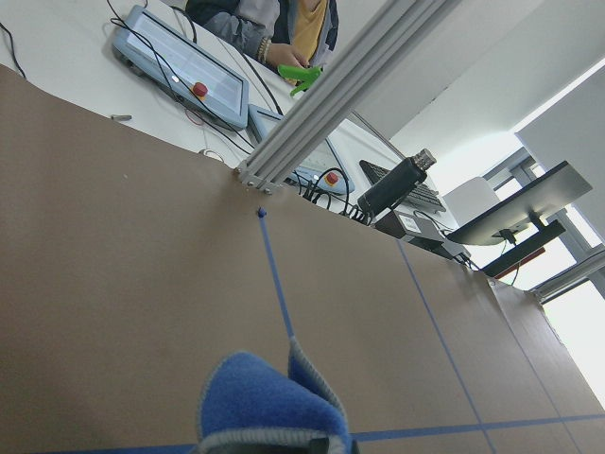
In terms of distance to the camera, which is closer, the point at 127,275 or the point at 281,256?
the point at 127,275

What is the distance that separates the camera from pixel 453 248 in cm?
134.2

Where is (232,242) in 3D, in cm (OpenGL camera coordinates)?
(-9.4, -1.7, -58.1)

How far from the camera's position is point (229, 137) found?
940 millimetres

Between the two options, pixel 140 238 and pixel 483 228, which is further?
pixel 483 228

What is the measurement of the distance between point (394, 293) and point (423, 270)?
0.187 meters

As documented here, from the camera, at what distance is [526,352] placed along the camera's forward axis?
43.39 inches

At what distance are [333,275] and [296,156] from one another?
0.197m

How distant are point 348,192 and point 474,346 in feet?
1.453

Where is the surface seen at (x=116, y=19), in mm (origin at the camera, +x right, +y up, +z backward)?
(-385, 435, -906)

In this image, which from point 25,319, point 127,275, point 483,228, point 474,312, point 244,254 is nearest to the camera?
point 25,319

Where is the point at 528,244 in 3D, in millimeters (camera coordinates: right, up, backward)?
(634, -42, -1233)

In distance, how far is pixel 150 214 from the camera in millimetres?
512

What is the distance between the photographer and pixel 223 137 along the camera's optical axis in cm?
92.4

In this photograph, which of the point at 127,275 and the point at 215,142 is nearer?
the point at 127,275

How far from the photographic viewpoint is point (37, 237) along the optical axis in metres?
0.399

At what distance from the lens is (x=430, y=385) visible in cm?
70.6

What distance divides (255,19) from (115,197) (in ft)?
3.327

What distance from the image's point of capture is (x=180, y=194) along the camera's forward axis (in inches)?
22.32

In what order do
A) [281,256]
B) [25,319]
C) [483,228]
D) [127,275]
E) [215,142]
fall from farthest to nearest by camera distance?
[483,228], [215,142], [281,256], [127,275], [25,319]

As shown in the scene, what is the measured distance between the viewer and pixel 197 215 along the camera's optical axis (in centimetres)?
56.6

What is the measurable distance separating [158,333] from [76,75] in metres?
0.526

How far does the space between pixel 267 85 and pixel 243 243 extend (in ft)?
2.493
